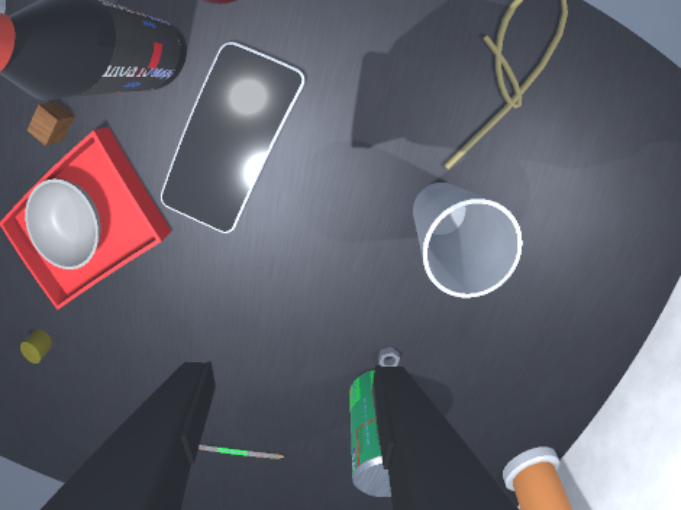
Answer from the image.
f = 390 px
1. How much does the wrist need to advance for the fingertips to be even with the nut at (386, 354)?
21.0 centimeters
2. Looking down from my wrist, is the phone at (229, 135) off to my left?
yes
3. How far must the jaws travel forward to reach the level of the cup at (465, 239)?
19.2 centimeters
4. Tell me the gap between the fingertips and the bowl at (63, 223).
33.2 centimeters
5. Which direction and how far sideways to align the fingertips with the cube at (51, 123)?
22.1 centimeters left
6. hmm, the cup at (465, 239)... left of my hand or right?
right
